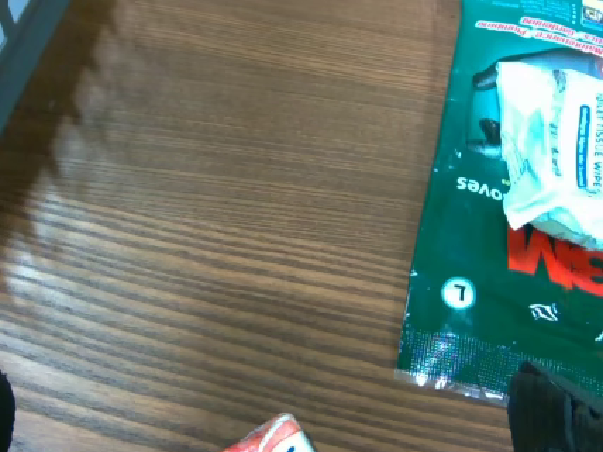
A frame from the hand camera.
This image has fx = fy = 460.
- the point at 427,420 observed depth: 0.203 m.
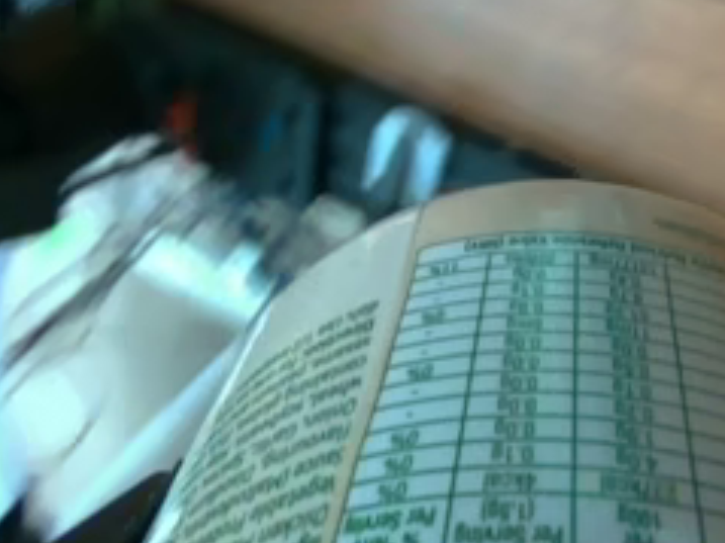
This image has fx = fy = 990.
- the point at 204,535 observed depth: 0.076 m.
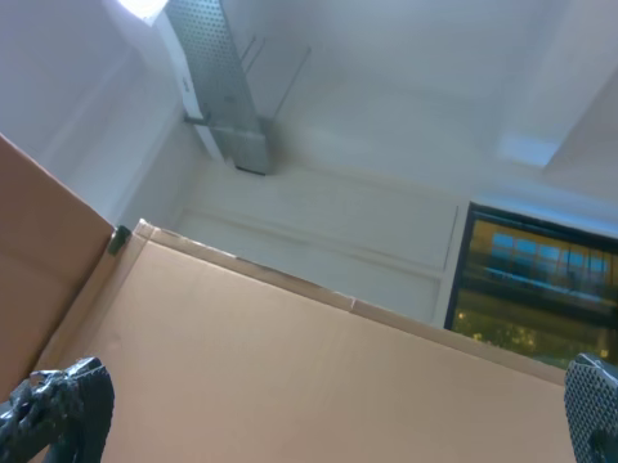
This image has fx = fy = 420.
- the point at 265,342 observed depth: 0.876 m.
